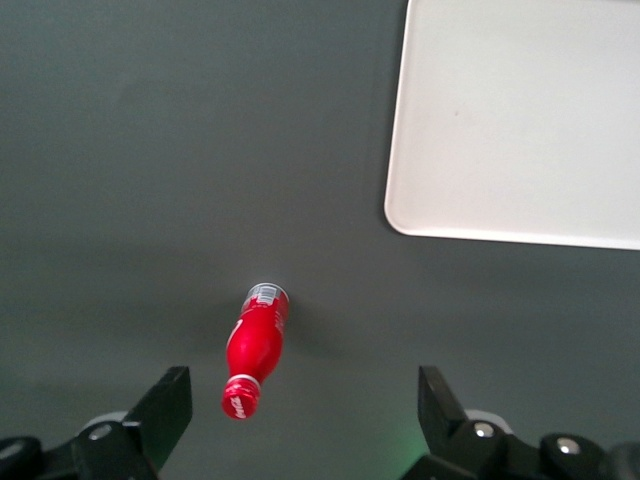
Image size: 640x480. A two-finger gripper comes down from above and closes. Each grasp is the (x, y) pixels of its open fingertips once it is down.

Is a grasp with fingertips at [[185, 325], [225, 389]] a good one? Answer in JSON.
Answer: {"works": false, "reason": "finger_hits_object"}

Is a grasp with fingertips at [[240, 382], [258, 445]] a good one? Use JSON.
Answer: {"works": false, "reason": "finger_hits_object"}

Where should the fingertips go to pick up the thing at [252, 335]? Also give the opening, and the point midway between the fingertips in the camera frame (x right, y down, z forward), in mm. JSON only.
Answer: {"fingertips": [[210, 370], [280, 376]], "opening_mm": 62, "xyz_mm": [-70, 118, 340]}

